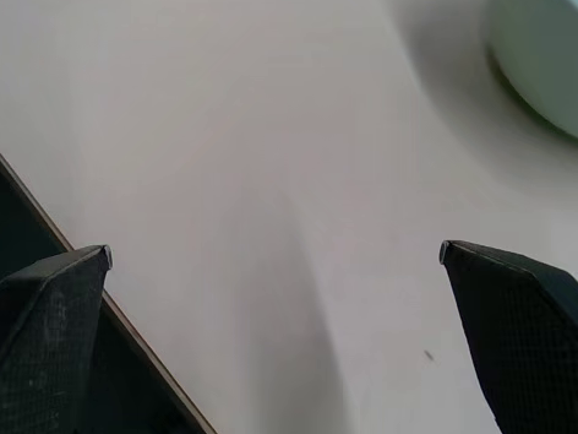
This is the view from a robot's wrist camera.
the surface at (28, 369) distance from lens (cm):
6.3
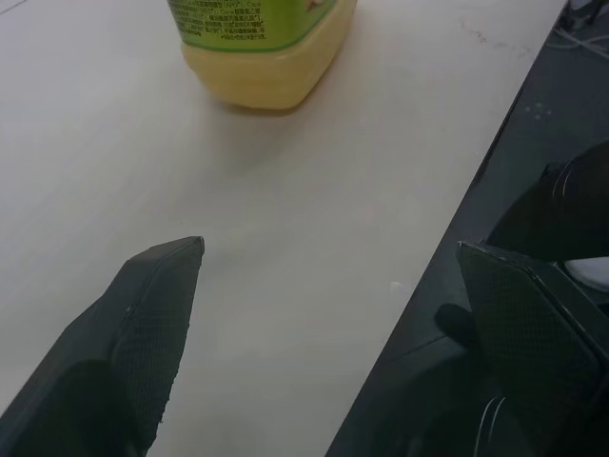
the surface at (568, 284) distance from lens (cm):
6.9
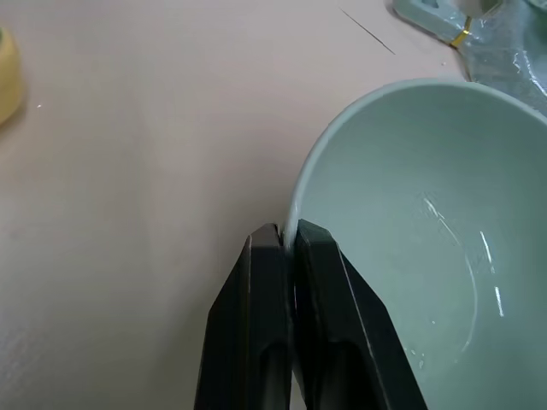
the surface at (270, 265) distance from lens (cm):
6.9
